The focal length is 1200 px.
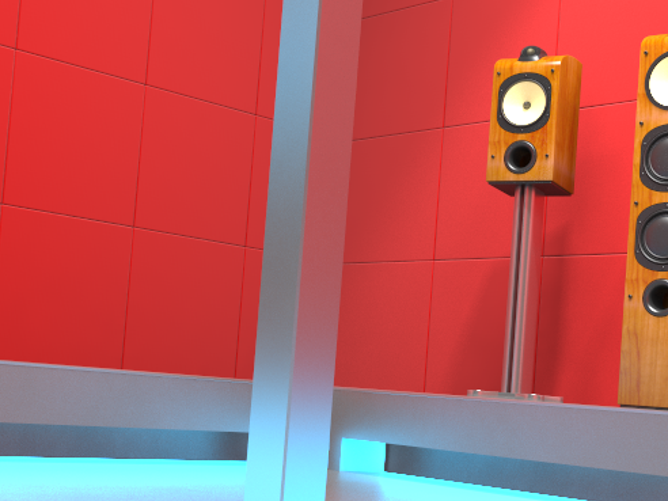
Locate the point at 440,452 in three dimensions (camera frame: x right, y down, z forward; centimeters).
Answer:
(32, 60, 357)

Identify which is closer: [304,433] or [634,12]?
[304,433]

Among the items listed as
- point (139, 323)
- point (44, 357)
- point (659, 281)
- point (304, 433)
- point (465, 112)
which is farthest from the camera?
point (465, 112)

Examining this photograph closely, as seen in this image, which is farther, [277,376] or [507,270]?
[507,270]

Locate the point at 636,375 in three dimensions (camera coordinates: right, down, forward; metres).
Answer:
(0.79, 0.33, 3.16)

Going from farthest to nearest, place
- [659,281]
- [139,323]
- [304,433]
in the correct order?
[139,323]
[659,281]
[304,433]

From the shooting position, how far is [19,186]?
3889mm

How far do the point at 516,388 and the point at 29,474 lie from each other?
1482mm

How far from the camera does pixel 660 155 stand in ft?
10.5

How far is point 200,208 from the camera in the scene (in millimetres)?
4381

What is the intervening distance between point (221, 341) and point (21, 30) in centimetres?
130

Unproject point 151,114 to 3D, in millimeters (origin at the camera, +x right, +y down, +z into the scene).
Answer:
(-639, -472, 4250)

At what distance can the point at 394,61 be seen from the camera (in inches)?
189

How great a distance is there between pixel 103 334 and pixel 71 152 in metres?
0.62

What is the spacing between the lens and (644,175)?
3.22 metres

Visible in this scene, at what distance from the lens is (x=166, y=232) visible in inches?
168

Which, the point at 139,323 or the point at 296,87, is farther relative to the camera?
the point at 139,323

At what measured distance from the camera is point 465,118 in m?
4.48

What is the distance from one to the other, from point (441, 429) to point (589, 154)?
123 centimetres

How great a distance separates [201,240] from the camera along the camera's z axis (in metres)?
4.38

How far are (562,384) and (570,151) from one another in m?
0.82

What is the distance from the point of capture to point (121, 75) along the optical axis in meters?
4.17

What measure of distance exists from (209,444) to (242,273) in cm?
102
